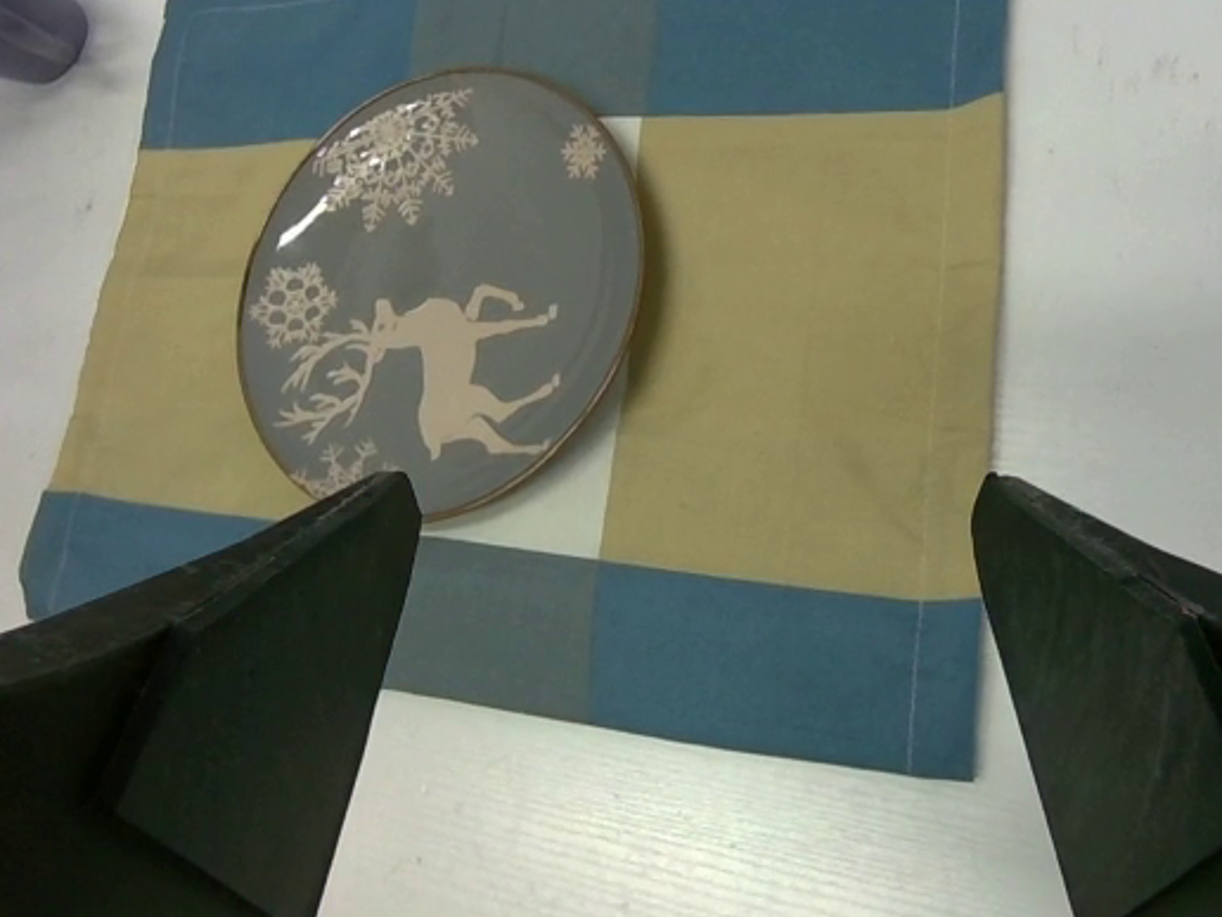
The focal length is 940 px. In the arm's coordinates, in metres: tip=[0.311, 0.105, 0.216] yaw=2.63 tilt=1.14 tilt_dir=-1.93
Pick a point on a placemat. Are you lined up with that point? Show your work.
Placemat: pixel (735, 567)
Going straight down, the gripper lands at: (878, 556)
Gap right in the picture ≈ -0.055 m
Gap up in the picture ≈ -0.002 m
Picture right, in the arm's axes = (cos(yaw), sin(yaw)) = (cos(2.63), sin(2.63)) = (-0.872, 0.490)
Picture up, in the arm's axes = (-sin(yaw), cos(yaw)) = (-0.490, -0.872)
Move = gap right · picture right + gap up · picture up = -0.055 · (-0.872, 0.490) + (-0.002) · (-0.490, -0.872) = (0.049, -0.025) m
New position = tip + move = (0.311, 0.105) + (0.049, -0.025) = (0.360, 0.080) m
Distance to move = √(0.049² + (-0.025)²) = 0.055 m
Lined up (within 0.02 m)? 0.055 ≥ 0.02, so no
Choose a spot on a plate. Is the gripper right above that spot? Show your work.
Plate: pixel (446, 276)
Going straight down, the gripper lands at: (878, 556)
Gap right in the picture ≈ -0.190 m
Gap up in the picture ≈ 0.132 m
Picture right, in the arm's axes = (cos(yaw), sin(yaw)) = (cos(2.63), sin(2.63)) = (-0.872, 0.490)
Picture up, in the arm's axes = (-sin(yaw), cos(yaw)) = (-0.490, -0.872)
Move = gap right · picture right + gap up · picture up = -0.190 · (-0.872, 0.490) + 0.132 · (-0.490, -0.872) = (0.101, -0.208) m
New position = tip + move = (0.311, 0.105) + (0.101, -0.208) = (0.412, -0.103) m
Distance to move = √(0.101² + (-0.208)²) = 0.231 m
Lined up (within 0.02 m)? 0.231 ≥ 0.02, so no
